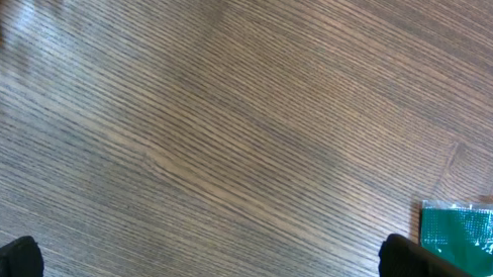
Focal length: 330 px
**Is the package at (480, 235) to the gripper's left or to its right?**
Right.

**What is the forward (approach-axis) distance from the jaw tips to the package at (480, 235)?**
Approx. 8.4 cm.

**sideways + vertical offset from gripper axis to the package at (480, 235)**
Right 16.7 cm / down 7.1 cm.

